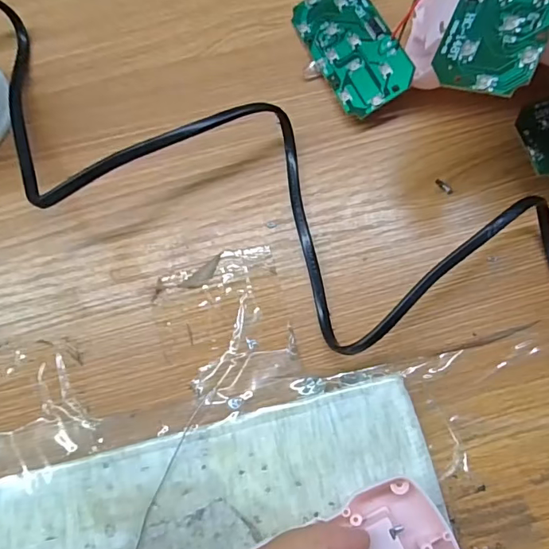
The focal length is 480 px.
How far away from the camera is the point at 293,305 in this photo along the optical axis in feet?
0.708

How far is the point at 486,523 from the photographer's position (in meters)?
0.184

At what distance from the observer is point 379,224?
22.2 cm

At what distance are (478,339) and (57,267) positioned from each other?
0.638 ft

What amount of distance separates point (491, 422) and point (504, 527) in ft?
0.141

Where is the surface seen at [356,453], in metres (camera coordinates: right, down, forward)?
(0.035, 0.075, 0.191)

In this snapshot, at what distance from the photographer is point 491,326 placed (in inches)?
8.03

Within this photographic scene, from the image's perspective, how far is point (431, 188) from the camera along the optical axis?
8.77 inches

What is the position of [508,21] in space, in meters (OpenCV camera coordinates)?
(0.083, -0.088, 0.164)

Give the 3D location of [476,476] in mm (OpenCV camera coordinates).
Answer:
(87, 86, 189)

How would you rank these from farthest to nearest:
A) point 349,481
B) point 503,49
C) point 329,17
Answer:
1. point 329,17
2. point 349,481
3. point 503,49

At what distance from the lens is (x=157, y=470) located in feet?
0.651

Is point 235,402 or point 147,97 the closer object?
point 235,402

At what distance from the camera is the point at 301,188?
229mm

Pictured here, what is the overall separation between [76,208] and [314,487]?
0.168 m

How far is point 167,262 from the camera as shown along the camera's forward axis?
22.7cm

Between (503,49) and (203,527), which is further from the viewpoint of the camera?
(203,527)

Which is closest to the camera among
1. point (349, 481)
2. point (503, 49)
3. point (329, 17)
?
point (503, 49)

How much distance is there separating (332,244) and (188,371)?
86mm

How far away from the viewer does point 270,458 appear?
0.195 meters

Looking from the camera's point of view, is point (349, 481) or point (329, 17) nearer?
point (349, 481)

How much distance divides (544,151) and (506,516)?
0.527 ft

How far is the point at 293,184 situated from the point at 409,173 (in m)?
0.056
